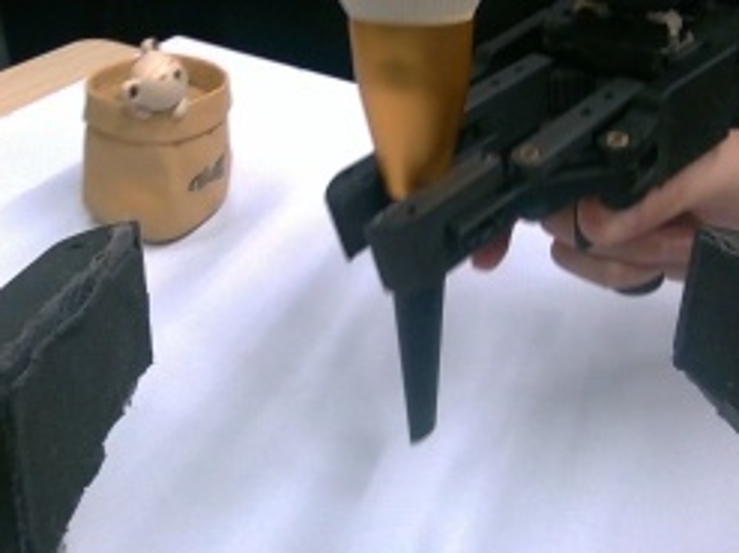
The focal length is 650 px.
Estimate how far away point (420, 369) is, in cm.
19.6
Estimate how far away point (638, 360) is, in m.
0.320
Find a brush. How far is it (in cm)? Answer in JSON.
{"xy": [411, 112], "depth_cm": 15.9}
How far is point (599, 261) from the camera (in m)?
0.238
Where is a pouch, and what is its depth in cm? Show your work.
Location: (154, 156)
Endpoints: (85, 141), (228, 141)
Span in the image = 228 − 85 = 143 px
Actual span ≈ 7.3 cm
Depth = focal length × actual span / span in the image = 650 × 7.3 / 143 = 33.2 cm
